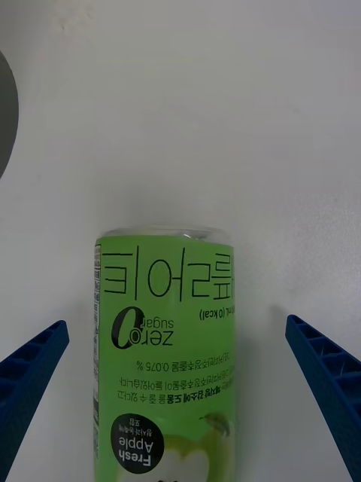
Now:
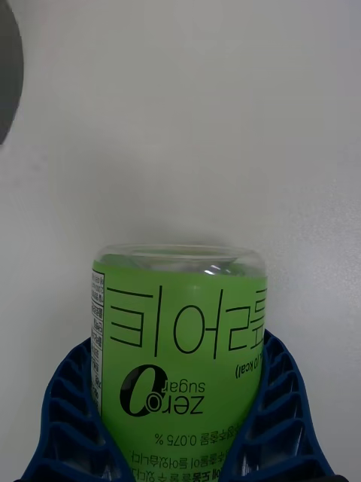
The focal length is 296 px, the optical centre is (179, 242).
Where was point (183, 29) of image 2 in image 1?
[140, 57]
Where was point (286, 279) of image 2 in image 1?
[244, 262]
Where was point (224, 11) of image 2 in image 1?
[172, 38]
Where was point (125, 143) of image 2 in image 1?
[100, 158]
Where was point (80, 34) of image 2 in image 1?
[58, 72]
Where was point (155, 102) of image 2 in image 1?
[121, 121]
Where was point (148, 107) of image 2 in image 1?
[116, 125]
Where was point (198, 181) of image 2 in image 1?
[162, 184]
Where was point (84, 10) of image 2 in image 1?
[60, 52]
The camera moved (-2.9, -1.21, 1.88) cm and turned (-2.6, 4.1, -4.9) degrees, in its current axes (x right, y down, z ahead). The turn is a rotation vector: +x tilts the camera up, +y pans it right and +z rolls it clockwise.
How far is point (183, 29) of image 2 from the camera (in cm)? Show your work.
Same point in image 1: (140, 57)
Lens distortion: small
Corrected for the turn = (140, 57) rotated by (2.6, -4.1, 4.9) degrees = (134, 32)
Shift in x = 134 - 183 = -49 px
Pixels from centre = 134 - 179 = -45 px
Depth = (focal length * move right - pixels from centre * move ahead) / shift = (296 * (-2.9) - (-45) * 1.88) / (-49) = (-858.4 - (-84.6)) / (-49) = -773.8 / (-49) = 15.8 cm
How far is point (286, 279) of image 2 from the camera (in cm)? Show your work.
Same point in image 1: (244, 262)
Lens distortion: small
Corrected for the turn = (244, 262) rotated by (2.6, -4.1, 4.9) degrees = (221, 253)
Shift in x = 221 - 286 = -65 px
Pixels from centre = 221 - 179 = 42 px
Depth = (focal length * move right - pixels from centre * move ahead) / shift = (296 * (-2.9) - 42 * 1.88) / (-65) = (-858.4 - 78.96) / (-65) = -937.36 / (-65) = 14.4 cm
